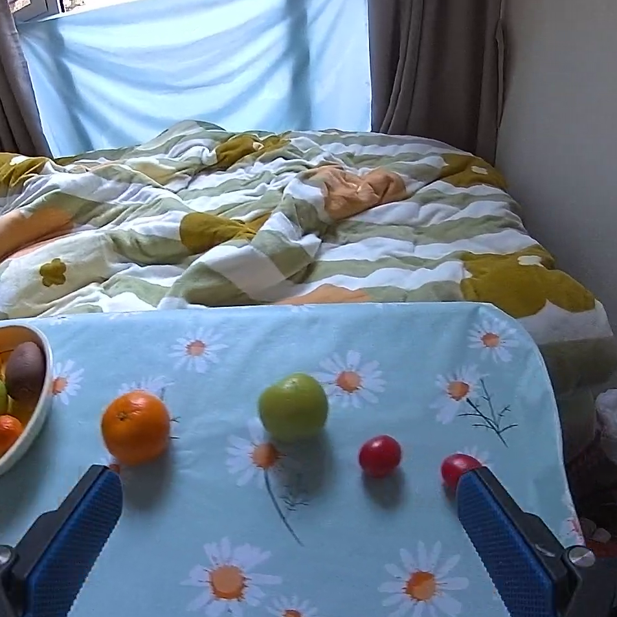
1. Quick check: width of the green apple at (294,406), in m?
Approx. 0.050 metres
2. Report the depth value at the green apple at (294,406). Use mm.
Approx. 282 millimetres
